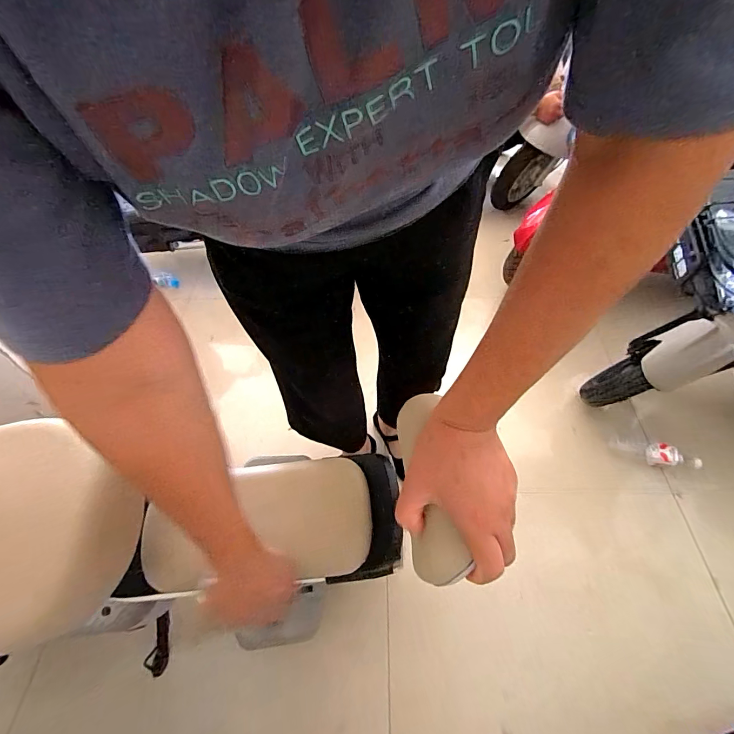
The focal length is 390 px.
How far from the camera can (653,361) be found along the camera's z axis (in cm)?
107.0

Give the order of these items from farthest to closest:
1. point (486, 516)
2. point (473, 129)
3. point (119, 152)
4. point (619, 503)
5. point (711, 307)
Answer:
point (619, 503)
point (711, 307)
point (486, 516)
point (473, 129)
point (119, 152)

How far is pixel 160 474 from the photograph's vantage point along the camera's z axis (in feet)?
0.98

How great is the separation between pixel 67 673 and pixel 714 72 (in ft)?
4.46

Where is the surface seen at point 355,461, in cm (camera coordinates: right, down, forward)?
(-1.6, 13.4, 54.7)

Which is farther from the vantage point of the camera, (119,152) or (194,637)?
(194,637)

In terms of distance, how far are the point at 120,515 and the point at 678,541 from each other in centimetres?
126.2

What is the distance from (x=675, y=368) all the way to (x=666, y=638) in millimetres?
651

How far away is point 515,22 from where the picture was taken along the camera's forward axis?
0.16 m

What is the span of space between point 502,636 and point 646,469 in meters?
0.62

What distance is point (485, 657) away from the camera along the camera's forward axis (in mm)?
887

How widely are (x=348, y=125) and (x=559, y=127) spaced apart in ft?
0.84

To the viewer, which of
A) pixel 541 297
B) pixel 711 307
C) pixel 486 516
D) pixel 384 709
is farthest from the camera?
pixel 384 709

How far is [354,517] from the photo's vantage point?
515mm

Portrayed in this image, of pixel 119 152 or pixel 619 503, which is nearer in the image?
pixel 119 152

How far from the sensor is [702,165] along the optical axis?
18.2 centimetres

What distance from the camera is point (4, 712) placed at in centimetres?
81.3

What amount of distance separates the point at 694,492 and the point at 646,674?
48.6 cm

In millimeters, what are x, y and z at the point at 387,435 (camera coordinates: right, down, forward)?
(61, 203, 1140)

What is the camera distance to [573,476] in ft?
3.80

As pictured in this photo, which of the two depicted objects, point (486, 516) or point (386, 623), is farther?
point (386, 623)

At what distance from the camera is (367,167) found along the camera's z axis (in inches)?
8.19

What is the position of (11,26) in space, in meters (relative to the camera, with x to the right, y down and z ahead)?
(-0.120, -0.115, 0.130)
